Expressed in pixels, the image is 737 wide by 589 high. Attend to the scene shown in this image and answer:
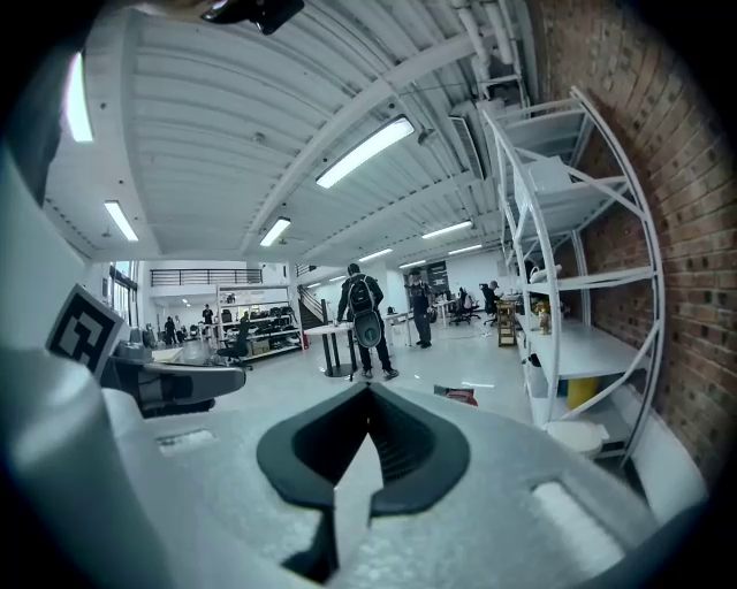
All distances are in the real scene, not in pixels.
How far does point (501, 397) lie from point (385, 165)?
302.4 cm

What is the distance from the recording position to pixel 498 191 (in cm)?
272.8

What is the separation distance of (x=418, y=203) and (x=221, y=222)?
3.551 metres

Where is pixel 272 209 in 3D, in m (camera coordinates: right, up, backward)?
(-1.516, 1.345, -2.296)

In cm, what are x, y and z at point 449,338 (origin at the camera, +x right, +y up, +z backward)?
(174.2, -91.9, -364.5)

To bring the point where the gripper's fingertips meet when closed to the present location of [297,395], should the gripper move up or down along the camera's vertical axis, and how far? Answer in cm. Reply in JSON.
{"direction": "down", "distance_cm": 116.4}

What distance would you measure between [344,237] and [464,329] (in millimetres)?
3823

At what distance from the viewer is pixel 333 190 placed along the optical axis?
243.3 centimetres

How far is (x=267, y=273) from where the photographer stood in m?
4.711

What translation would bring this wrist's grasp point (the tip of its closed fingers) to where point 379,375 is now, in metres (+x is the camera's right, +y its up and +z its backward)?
(0.119, -1.040, -2.213)

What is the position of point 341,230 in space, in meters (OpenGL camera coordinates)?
(-0.704, 1.576, -3.912)

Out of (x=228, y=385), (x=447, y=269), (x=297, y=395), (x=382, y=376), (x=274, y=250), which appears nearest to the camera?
(x=228, y=385)

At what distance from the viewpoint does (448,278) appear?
4887 millimetres

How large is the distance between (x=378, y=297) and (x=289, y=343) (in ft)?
10.503

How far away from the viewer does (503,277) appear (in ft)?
13.386

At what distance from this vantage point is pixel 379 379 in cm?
219.6

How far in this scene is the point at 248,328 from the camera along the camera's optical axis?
3129 millimetres

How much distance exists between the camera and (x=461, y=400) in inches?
32.06

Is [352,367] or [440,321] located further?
[440,321]

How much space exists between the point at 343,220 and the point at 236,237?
235.0 centimetres

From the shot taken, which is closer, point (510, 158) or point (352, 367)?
point (510, 158)

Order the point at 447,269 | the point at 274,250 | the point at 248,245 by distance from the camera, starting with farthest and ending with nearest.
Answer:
the point at 447,269 → the point at 274,250 → the point at 248,245

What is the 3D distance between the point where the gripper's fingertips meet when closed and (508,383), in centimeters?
212.5

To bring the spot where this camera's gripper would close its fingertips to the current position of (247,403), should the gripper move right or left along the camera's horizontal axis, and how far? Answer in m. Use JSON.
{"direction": "left", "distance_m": 1.512}

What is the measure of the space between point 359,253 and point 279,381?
3.583 metres

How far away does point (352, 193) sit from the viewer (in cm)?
261.7

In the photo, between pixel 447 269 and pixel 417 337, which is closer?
pixel 417 337
